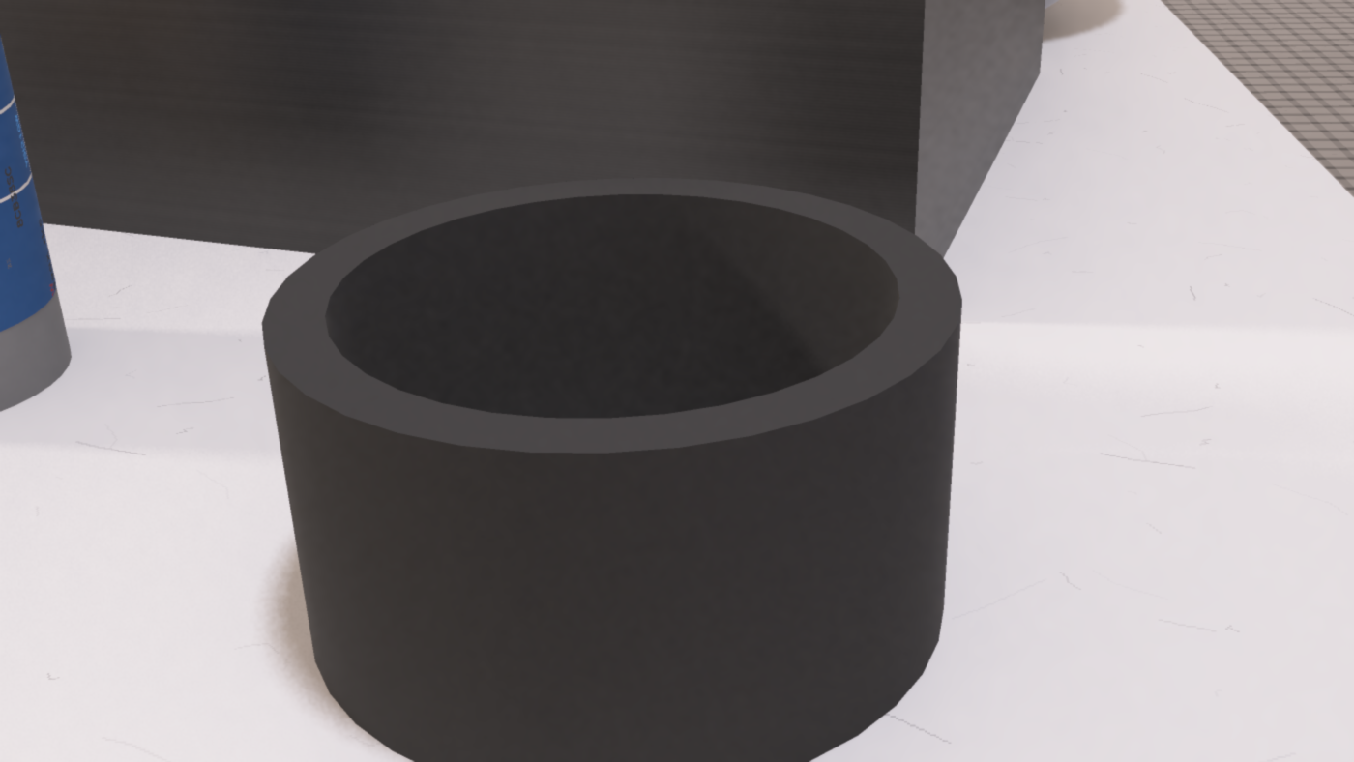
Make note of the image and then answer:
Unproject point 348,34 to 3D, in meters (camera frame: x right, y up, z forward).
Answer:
(-0.070, 0.074, 0.324)

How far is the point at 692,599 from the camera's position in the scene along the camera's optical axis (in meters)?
0.171

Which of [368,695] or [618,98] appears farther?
[618,98]

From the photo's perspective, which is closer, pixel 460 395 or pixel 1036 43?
pixel 460 395

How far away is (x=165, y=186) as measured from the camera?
0.358 m

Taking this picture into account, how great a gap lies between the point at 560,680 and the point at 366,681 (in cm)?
3.0

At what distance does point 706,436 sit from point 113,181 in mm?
248

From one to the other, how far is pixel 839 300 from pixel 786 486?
2.44 inches

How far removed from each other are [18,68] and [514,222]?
0.186 metres

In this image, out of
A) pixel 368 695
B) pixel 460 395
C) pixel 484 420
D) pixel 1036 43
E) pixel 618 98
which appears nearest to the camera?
pixel 484 420

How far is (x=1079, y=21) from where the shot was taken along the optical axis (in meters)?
0.538

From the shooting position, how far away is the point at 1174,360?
0.288 meters

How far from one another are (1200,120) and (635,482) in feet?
1.037

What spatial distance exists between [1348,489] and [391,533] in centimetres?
15.7

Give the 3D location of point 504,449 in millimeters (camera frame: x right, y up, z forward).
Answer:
(-19, -7, 163)

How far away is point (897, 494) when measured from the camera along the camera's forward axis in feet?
0.598

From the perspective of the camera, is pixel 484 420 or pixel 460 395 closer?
pixel 484 420

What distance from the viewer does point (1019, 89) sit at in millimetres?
433

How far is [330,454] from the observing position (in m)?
0.177

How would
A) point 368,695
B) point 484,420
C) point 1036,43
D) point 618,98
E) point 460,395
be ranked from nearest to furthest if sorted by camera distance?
point 484,420, point 368,695, point 460,395, point 618,98, point 1036,43

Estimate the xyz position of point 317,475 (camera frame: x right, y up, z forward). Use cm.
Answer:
(-4.3, -1.1, 18.1)

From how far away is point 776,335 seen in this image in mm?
239

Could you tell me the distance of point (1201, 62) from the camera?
48.4 cm
